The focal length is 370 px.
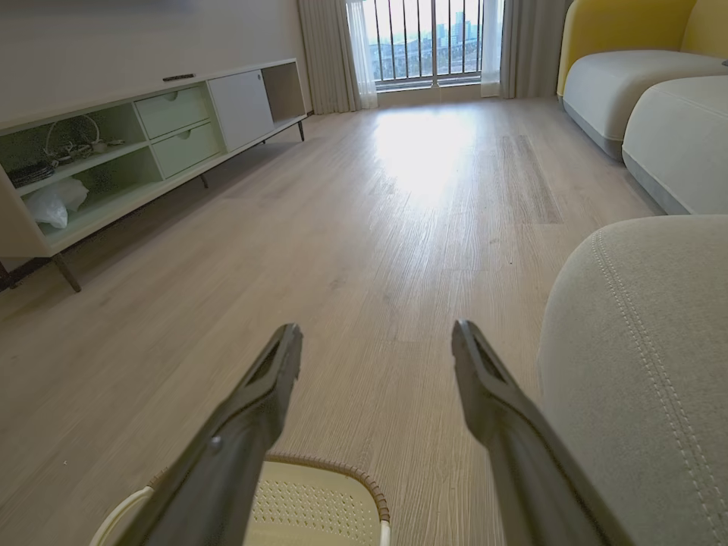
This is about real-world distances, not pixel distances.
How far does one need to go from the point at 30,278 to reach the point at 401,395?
4.802 feet

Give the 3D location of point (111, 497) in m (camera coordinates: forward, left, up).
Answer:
(0.601, 0.406, -0.361)

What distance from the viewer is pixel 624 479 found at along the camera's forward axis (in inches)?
9.70

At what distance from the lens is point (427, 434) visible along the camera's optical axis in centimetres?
61.9

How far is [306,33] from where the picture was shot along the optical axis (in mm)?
3179

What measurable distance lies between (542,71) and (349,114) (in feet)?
5.290

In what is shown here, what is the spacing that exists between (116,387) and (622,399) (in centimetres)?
92.8

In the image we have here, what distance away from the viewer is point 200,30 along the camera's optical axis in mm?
2093

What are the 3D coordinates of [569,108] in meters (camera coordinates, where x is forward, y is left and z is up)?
(2.079, -1.161, 0.925)

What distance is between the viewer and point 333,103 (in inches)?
135.11

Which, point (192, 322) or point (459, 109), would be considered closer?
point (192, 322)

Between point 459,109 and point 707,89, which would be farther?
point 459,109

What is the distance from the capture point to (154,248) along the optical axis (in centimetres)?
144.4

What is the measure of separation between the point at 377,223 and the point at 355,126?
179.4cm

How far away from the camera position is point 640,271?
345 millimetres

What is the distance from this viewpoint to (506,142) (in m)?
1.990

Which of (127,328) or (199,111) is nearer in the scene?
(127,328)
